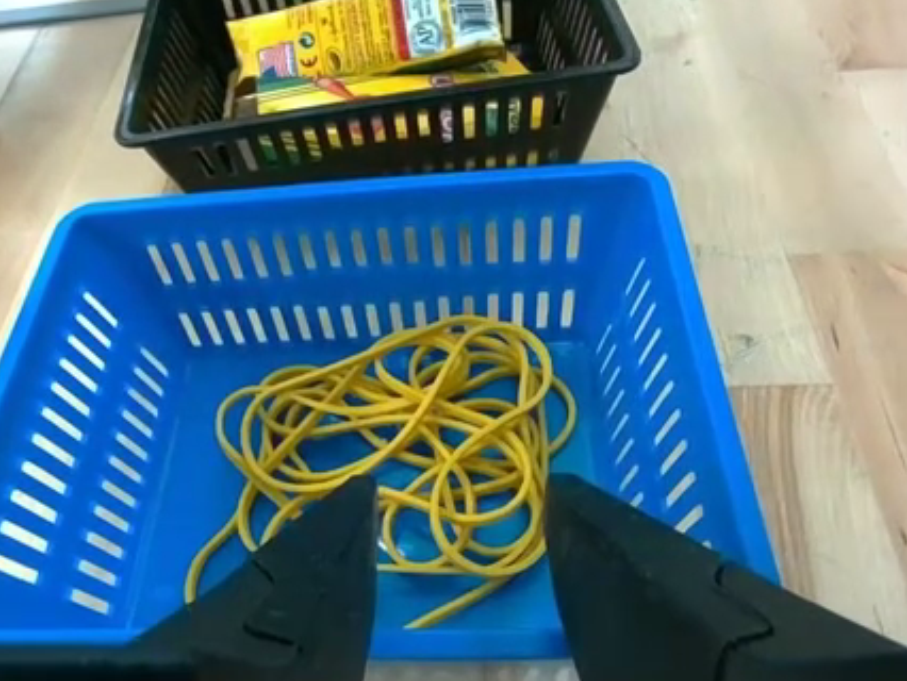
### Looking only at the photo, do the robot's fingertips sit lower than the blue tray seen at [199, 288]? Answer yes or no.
Yes.

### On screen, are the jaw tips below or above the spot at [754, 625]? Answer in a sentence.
In the picture, the jaw tips are above the spot at [754, 625].

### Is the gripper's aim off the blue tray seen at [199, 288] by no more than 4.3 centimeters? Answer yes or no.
no

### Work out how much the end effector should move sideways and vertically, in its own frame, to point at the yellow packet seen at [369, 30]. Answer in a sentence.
Move the gripper 2.2 centimeters left and 8.7 centimeters up.

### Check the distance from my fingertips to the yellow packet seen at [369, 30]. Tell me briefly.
Something like 18.2 centimeters.

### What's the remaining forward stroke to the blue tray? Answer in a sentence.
That'd be 9.5 centimeters.

